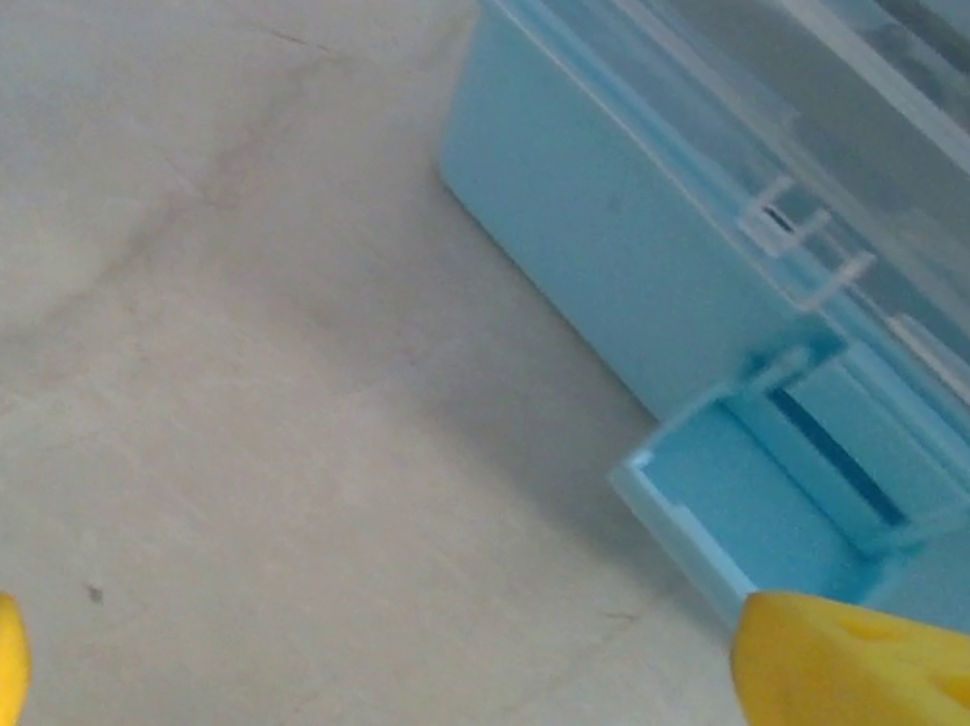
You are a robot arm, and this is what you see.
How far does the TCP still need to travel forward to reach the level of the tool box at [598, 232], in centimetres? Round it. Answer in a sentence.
In the gripper's forward direction, the gap from the tips to the tool box at [598, 232] measures 10 cm.
